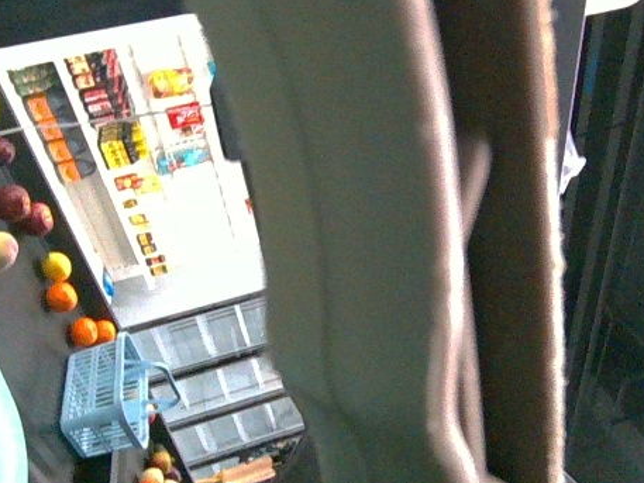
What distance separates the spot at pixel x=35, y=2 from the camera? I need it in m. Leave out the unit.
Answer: 0.518
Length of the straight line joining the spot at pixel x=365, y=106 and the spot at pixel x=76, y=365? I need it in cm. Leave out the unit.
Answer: 163.0
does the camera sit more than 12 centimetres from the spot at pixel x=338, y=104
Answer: Nope.
